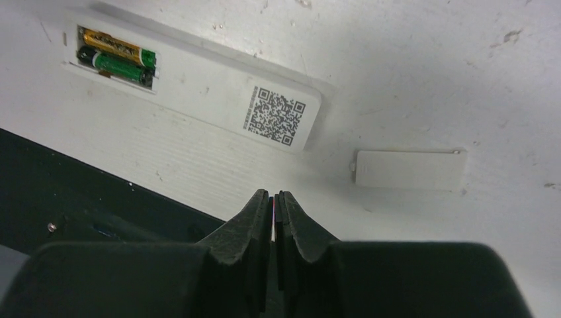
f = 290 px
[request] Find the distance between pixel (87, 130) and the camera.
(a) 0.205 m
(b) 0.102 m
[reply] (a) 0.205 m
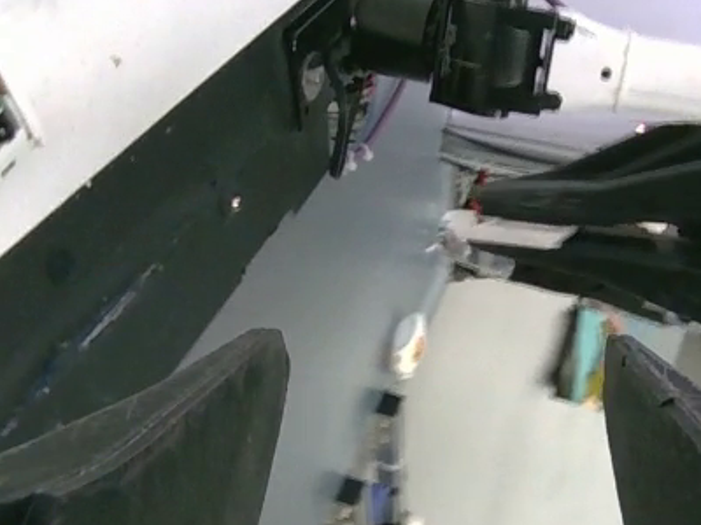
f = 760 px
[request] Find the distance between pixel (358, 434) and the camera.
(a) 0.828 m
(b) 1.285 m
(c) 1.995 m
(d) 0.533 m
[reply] (a) 0.828 m
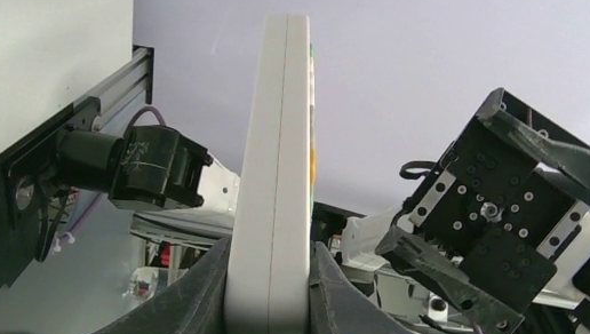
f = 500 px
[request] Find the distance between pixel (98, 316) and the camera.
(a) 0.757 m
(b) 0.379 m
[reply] (a) 0.757 m
